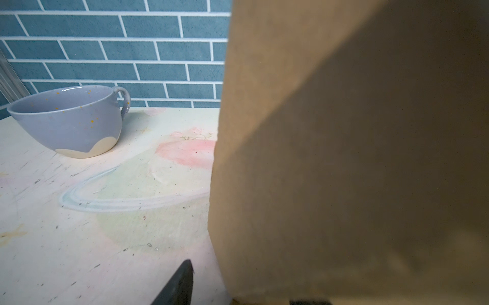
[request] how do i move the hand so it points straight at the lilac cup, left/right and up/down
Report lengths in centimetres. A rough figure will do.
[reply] 22 to the left, then 3 up
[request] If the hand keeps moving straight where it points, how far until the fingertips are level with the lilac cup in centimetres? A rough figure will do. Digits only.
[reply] 16
